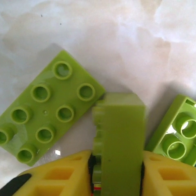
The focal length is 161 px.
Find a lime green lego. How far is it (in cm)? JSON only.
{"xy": [119, 130], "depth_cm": 7.0}
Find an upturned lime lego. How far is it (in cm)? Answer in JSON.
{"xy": [185, 132], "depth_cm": 10.2}
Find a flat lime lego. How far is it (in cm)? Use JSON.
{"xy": [44, 108], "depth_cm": 8.5}
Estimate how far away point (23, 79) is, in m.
0.09
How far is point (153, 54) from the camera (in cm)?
9.8
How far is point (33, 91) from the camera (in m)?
0.08
